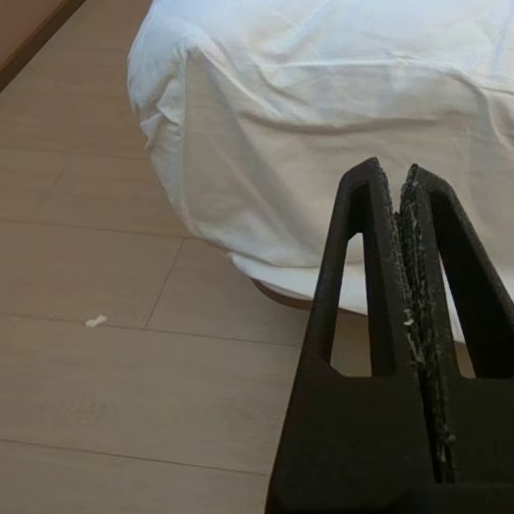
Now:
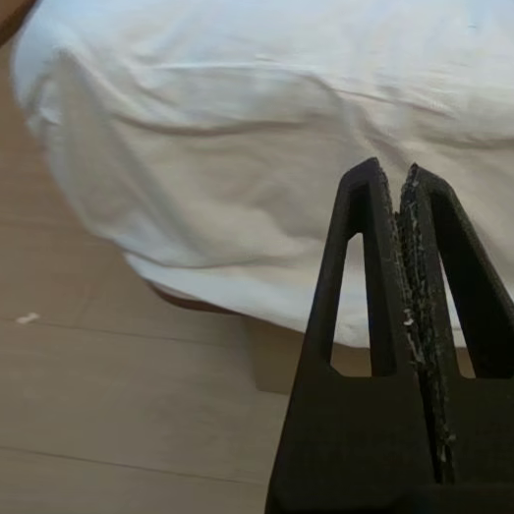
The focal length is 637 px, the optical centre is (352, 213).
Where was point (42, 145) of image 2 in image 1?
[154, 145]
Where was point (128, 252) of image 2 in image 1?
[234, 252]
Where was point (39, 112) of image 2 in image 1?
[159, 111]
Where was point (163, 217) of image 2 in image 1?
[279, 217]
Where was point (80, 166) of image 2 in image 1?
[195, 166]
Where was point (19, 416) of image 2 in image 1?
[97, 419]
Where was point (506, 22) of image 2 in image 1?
out of view
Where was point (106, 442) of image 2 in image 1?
[189, 445]
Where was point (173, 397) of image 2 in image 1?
[252, 399]
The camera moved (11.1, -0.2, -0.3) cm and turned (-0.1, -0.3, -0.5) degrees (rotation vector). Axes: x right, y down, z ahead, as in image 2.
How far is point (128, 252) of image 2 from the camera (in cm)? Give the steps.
Same point in image 1: (234, 252)
Lens distortion: small
Corrected for the turn = (234, 252) rotated by (0.1, 0.3, 0.5) degrees = (237, 250)
Disparity in x = 237 - 128 = 109 px
Pixels from centre = 237 - 352 = -115 px
Depth = (focal length · move right - pixels from centre · move ahead) / disparity = (637 · 11.1 - (-115) · (-0.3)) / 109 = (7070.7 - 34.5) / 109 = 7036.2 / 109 = 64.6 cm
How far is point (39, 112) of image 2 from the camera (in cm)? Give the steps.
Same point in image 1: (159, 111)
Lens distortion: small
Corrected for the turn = (159, 111) rotated by (0.1, 0.3, 0.5) degrees = (163, 108)
Disparity in x = 163 - 39 = 124 px
Pixels from centre = 163 - 352 = -189 px
Depth = (focal length · move right - pixels from centre · move ahead) / disparity = (637 · 11.1 - (-189) · (-0.3)) / 124 = (7070.7 - 56.7) / 124 = 7014 / 124 = 56.6 cm
